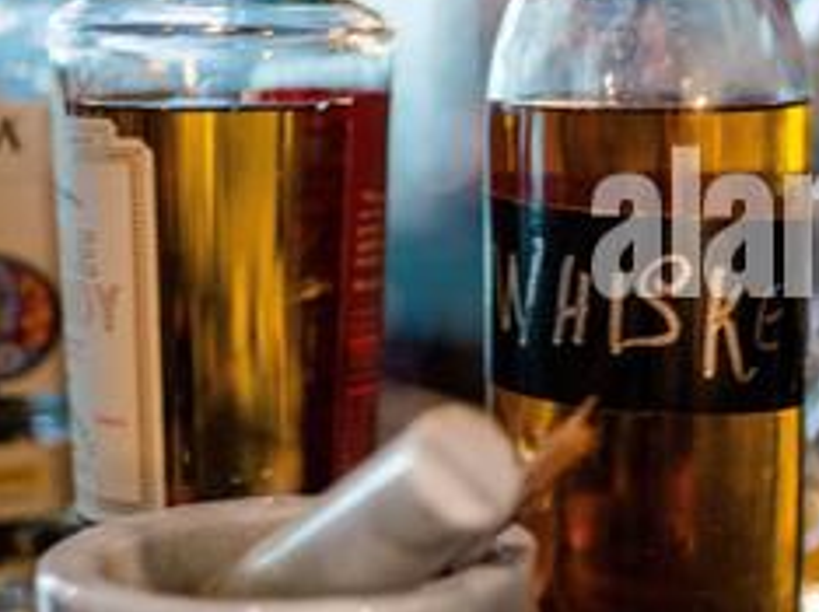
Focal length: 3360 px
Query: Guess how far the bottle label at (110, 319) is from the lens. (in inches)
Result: 36.0 inches
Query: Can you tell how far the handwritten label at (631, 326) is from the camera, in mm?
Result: 877 millimetres
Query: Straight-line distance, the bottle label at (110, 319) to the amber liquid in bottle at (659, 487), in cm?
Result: 15.8 centimetres
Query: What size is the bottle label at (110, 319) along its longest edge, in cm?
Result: 10.7 centimetres
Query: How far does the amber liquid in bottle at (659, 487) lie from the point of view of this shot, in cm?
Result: 89.2 centimetres
